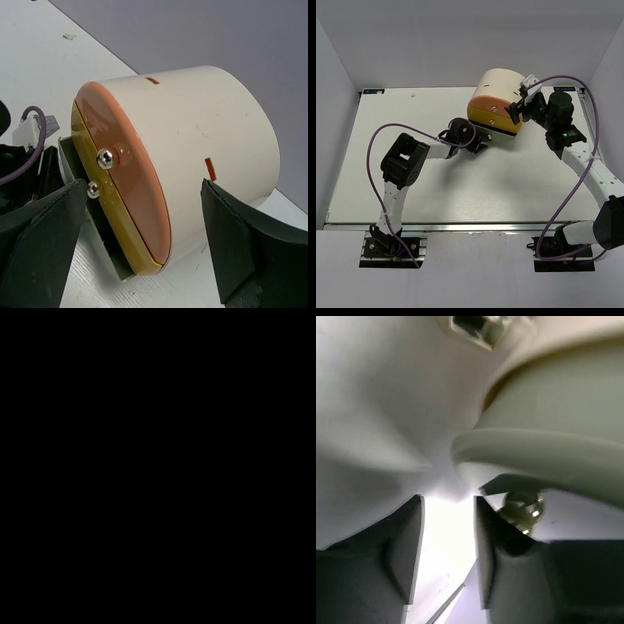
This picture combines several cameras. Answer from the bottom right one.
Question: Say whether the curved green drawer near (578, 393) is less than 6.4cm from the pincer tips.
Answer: no

